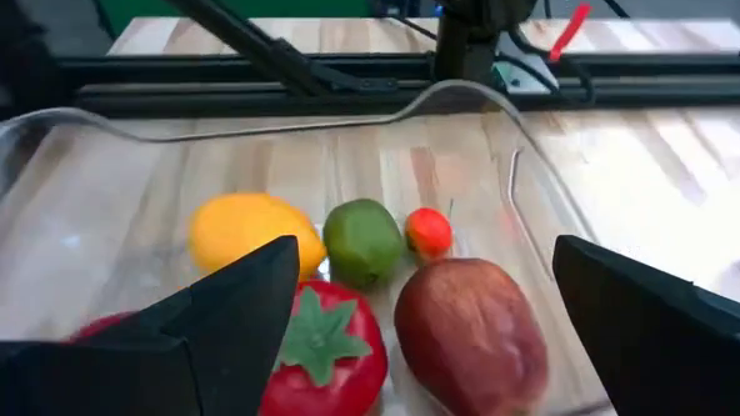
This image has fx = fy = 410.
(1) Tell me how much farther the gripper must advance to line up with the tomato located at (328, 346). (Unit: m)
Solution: 0.034 m
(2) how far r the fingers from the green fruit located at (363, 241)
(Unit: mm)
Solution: 121 mm
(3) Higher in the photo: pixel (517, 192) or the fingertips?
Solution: pixel (517, 192)
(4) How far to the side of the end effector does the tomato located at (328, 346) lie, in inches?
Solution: 1.5 in to the left
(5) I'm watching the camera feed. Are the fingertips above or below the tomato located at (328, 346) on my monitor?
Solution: above
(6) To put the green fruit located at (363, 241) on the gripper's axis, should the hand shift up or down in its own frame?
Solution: down
